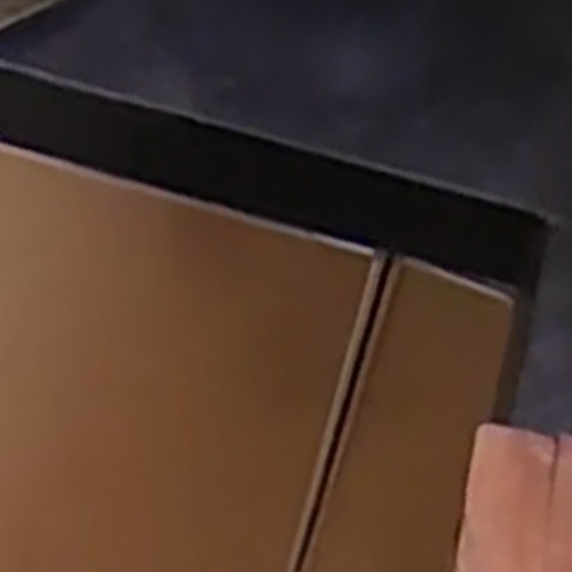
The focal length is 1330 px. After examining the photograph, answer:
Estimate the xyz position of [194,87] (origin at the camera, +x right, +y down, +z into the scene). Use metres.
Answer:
(-0.044, -0.095, 0.635)

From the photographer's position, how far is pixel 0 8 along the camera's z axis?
0.60 metres

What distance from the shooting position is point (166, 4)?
63.9 centimetres

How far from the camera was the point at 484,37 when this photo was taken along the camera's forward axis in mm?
674

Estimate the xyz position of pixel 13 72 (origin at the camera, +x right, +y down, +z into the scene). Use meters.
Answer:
(-0.122, -0.096, 0.592)

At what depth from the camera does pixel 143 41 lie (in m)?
0.63

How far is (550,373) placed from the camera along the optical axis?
2.145ft

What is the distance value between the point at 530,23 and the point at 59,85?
0.787 ft

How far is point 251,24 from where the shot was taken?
64.9 centimetres

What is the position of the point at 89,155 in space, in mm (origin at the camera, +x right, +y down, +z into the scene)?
(-97, -64, 655)

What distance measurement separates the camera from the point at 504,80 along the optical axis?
68.0 cm

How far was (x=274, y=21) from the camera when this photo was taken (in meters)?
0.65

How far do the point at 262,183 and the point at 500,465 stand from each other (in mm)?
226

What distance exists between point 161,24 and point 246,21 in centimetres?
4.2

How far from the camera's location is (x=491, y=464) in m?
0.47

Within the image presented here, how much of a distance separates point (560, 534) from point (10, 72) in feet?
1.03
